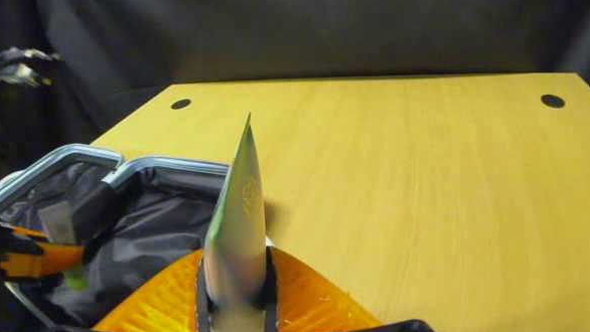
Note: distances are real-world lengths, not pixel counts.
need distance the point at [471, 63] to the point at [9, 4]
123.0 cm
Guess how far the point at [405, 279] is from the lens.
32.9 cm
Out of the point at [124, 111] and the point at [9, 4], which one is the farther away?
the point at [124, 111]
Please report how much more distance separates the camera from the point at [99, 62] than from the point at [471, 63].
16.0 cm
